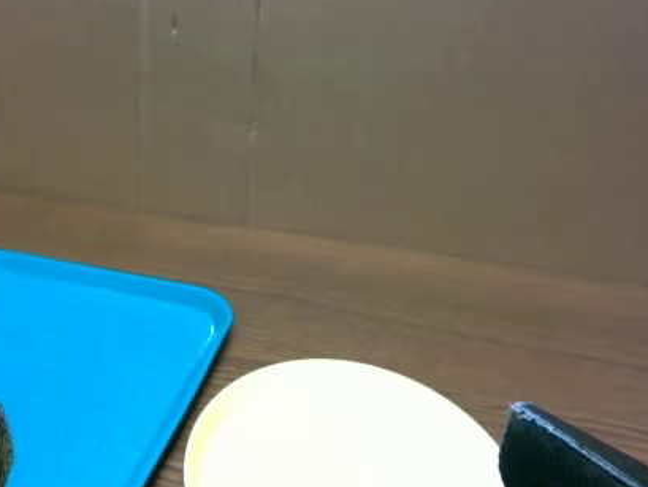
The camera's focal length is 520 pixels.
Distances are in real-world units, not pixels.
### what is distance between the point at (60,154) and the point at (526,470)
Approximately 70 centimeters

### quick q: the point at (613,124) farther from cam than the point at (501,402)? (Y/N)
Y

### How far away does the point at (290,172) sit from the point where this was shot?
Approximately 62 centimeters

